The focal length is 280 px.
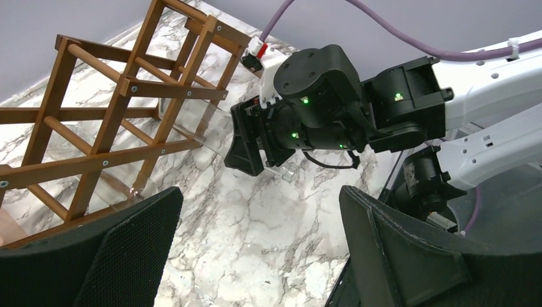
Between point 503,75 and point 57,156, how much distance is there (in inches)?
25.94

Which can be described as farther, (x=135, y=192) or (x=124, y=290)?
(x=135, y=192)

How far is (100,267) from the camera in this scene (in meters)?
0.08

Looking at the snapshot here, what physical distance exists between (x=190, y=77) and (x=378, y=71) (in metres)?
0.49

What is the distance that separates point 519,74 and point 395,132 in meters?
0.11

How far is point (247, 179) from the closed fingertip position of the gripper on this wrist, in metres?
0.38

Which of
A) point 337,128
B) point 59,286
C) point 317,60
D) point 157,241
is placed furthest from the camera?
point 337,128

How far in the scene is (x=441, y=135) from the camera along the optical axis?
0.29m

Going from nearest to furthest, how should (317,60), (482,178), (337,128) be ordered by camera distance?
1. (317,60)
2. (337,128)
3. (482,178)

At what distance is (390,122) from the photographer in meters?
0.28

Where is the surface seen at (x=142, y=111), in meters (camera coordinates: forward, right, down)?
(0.529, -0.251, -0.087)

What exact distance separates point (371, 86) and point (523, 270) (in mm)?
283

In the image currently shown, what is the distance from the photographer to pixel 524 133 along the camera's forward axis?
326mm

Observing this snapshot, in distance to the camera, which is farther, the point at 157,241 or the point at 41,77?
the point at 41,77

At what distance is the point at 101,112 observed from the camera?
1.470 feet

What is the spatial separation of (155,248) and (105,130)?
27.9 centimetres

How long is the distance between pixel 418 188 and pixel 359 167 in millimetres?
158

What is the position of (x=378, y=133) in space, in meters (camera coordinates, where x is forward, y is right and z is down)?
(0.282, 0.107, -0.024)

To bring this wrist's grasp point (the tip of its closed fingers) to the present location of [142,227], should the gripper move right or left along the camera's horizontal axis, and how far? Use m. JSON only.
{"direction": "left", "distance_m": 0.042}

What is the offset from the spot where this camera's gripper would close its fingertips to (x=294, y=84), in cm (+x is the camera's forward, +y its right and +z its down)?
(11.1, 2.7, -8.7)

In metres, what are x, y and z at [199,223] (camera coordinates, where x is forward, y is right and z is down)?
(0.475, -0.127, 0.114)

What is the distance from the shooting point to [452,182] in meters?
0.39

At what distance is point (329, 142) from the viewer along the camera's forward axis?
317 millimetres

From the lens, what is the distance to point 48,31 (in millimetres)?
569

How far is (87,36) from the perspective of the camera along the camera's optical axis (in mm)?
641

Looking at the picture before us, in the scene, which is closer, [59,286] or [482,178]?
[59,286]

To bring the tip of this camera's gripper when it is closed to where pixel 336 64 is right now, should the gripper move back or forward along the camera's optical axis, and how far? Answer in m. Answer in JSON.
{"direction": "forward", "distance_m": 0.095}
